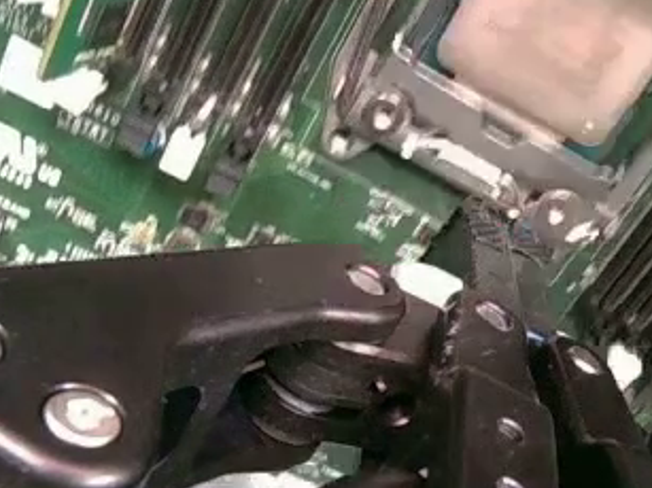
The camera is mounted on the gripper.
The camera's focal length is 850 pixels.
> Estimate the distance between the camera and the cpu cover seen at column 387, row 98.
18.4 centimeters
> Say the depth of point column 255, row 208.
20.7 centimeters
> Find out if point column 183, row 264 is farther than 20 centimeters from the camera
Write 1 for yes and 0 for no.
0
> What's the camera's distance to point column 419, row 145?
19.0 centimeters
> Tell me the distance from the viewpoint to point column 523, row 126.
18.5 centimeters
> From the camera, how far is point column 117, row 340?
8.2 centimeters
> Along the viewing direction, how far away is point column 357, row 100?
18.7 centimeters
